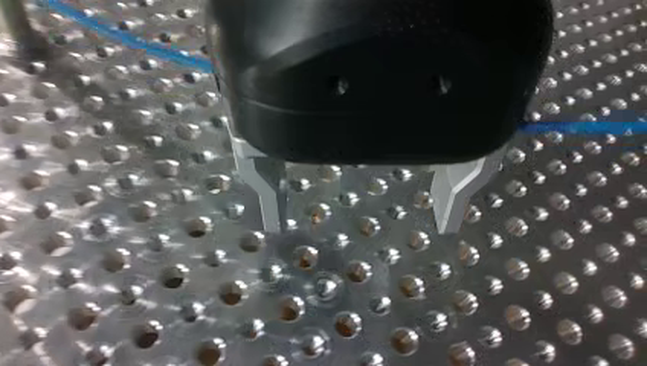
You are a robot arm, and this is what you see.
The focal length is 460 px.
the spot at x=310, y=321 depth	0.15 metres
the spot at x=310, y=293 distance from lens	0.16 metres
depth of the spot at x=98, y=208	0.16 metres
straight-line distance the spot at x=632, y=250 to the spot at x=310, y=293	0.14 metres
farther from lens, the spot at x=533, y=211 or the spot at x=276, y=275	the spot at x=533, y=211
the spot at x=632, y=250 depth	0.20 metres
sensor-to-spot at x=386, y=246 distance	0.18 metres
